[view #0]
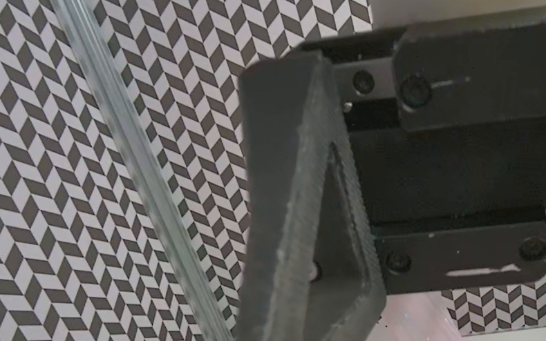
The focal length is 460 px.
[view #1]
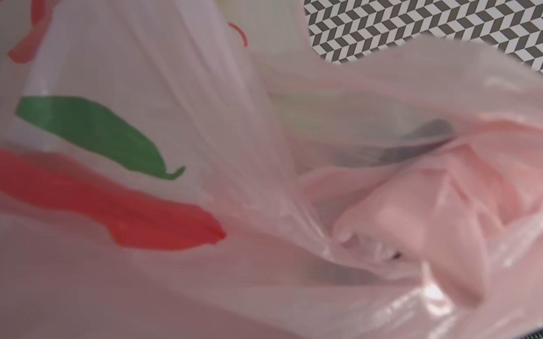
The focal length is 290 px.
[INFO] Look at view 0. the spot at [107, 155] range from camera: 81.9 cm.
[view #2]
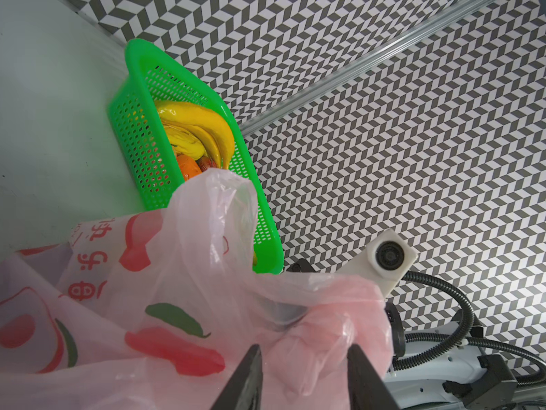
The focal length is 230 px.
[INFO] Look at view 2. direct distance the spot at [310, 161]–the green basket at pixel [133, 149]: 53.0 cm.
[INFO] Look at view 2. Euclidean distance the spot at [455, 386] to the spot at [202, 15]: 73.4 cm.
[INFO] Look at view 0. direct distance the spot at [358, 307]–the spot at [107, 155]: 75.6 cm.
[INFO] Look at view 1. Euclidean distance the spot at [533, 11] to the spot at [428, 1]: 20.6 cm.
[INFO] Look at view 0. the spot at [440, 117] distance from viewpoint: 11.0 cm.
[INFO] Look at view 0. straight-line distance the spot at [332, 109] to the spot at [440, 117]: 2.6 cm.
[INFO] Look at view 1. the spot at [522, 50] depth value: 52.0 cm.
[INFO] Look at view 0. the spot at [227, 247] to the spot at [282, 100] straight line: 77.3 cm.
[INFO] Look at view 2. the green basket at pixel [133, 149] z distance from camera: 35.4 cm.
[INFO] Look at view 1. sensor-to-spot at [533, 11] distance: 50.8 cm.
